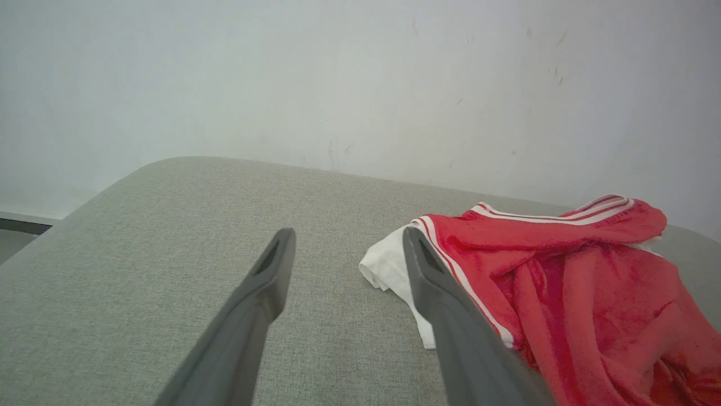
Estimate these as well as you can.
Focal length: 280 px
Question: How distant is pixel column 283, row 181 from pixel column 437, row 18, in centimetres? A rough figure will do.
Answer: Straight line: 38 cm.

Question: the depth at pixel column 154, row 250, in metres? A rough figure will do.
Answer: Its depth is about 0.25 m.

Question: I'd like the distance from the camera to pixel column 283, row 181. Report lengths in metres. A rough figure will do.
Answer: Pixel column 283, row 181 sits about 0.40 m away.

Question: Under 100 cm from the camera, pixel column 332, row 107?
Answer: Yes

